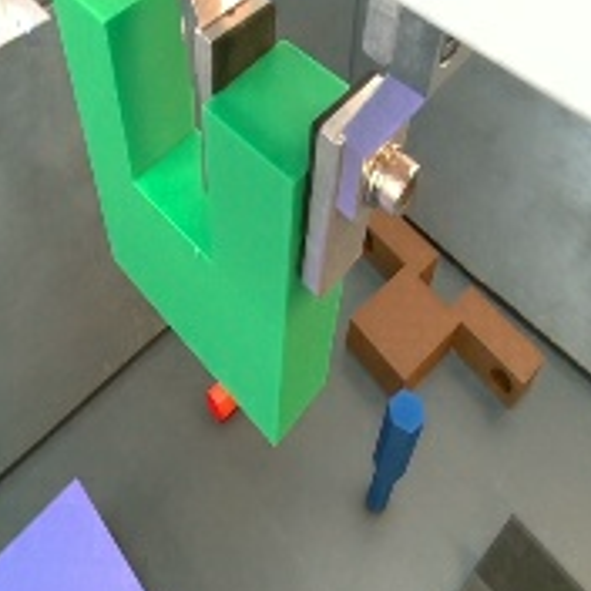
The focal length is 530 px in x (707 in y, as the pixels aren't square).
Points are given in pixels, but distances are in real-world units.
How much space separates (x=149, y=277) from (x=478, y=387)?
323mm

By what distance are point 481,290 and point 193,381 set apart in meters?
0.273

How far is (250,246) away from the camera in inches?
5.99

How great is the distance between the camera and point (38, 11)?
67.7 centimetres

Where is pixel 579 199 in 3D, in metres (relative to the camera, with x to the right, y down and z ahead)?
(0.228, -0.058, 0.448)

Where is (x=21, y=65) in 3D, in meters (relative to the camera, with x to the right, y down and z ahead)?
(-0.205, -0.130, 0.379)

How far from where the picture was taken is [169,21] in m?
0.174

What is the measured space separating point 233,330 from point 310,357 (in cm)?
2.9

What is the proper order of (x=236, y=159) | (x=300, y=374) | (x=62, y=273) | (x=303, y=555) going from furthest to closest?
(x=62, y=273)
(x=303, y=555)
(x=300, y=374)
(x=236, y=159)

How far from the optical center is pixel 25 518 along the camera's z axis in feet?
1.205

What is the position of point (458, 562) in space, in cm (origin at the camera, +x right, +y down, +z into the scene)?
(11.5, 14.2, 37.9)

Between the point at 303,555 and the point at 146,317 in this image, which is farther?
the point at 146,317

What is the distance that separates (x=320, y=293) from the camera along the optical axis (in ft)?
0.476

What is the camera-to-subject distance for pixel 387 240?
1.597ft

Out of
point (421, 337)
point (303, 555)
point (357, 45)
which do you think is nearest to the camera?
point (303, 555)

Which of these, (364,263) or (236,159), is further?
(364,263)

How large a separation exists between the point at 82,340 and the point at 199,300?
258 mm

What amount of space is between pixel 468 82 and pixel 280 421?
37.3 centimetres

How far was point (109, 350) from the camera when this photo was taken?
0.424 meters

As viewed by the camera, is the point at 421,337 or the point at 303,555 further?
the point at 421,337

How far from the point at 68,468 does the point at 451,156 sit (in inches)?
15.51

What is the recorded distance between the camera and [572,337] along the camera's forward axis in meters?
0.465

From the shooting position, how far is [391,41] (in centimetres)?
11.2
